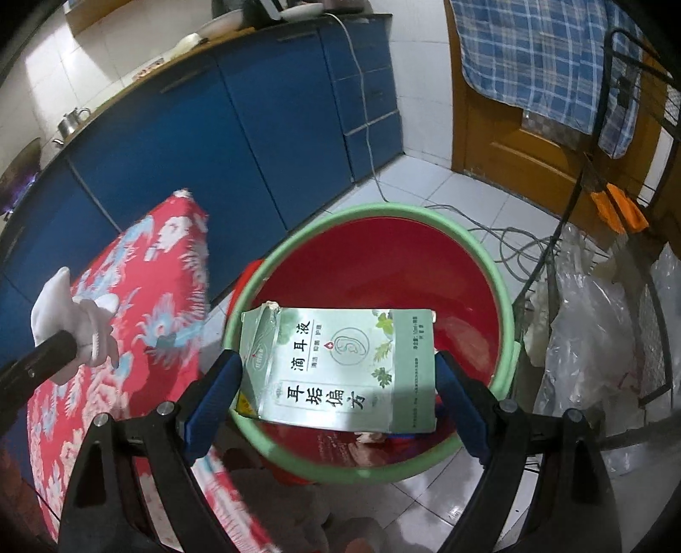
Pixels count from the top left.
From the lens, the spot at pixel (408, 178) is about 112.9cm away.
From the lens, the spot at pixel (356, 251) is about 29.4cm away.
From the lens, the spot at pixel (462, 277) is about 23.3cm away.
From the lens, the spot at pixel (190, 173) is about 60.5cm away.
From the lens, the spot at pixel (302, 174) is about 89.8cm away.
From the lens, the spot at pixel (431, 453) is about 12.8cm away.
